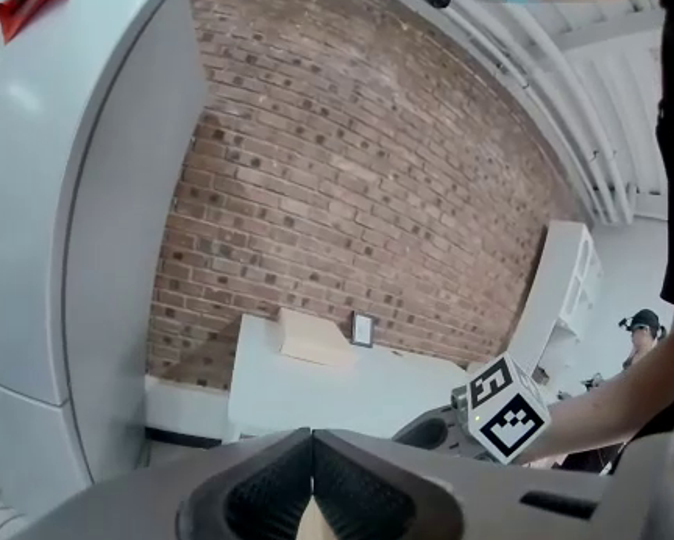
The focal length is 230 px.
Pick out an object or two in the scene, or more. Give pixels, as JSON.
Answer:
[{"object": "fridge", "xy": [67, 202]}]

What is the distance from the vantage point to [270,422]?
36.4 cm

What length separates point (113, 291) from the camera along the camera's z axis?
0.41m

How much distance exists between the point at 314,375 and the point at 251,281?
1.521ft

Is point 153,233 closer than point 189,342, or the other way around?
point 153,233

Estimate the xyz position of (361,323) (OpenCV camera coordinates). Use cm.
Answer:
(11.1, 23.8, 104.0)

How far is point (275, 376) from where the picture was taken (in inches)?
20.57

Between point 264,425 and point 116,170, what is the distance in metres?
0.56

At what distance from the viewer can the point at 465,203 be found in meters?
1.22

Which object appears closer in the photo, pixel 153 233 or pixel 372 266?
pixel 153 233

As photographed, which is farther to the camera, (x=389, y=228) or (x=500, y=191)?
(x=500, y=191)

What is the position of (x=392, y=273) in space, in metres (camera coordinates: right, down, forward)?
(0.258, 0.015, 1.107)

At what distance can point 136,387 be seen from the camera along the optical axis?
614 millimetres

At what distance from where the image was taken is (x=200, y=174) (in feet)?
2.52

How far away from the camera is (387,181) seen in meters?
1.04

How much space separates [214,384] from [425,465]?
109.4 centimetres

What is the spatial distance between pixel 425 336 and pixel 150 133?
4.570 feet

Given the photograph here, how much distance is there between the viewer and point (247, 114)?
2.620 ft
